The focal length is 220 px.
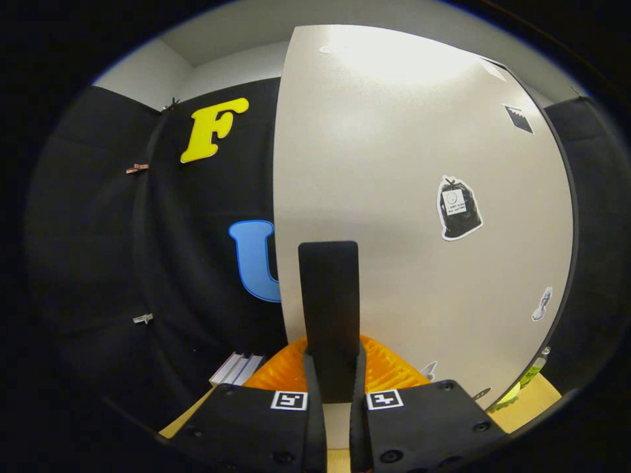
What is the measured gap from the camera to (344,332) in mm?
106

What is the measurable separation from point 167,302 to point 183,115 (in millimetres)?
906

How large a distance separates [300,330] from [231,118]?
0.831 meters

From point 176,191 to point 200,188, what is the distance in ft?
0.397

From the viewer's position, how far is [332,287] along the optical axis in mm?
106

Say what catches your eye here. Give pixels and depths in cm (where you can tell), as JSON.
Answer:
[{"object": "pale shoe cabinet door", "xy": [411, 197]}, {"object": "dark upright handle", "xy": [328, 309], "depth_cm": 10.7}, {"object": "black cloth wall", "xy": [162, 250], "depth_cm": 64.9}]

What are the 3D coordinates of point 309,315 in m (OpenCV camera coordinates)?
(-0.004, 0.048, 0.107)

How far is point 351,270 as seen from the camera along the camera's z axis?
105mm

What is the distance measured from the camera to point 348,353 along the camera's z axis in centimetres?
10.5

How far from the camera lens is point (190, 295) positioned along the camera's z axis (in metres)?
0.627

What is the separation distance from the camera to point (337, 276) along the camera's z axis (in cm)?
10.6

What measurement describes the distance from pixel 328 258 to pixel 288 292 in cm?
6.1

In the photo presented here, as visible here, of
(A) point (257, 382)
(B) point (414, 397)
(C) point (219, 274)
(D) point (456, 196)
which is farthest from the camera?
(C) point (219, 274)

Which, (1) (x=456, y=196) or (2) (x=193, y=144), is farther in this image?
(2) (x=193, y=144)

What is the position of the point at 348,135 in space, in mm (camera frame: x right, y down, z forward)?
(22, -86, 141)

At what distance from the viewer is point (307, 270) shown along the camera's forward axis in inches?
4.19

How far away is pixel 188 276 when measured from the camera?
24.67 inches

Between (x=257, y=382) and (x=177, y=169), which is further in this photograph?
(x=177, y=169)
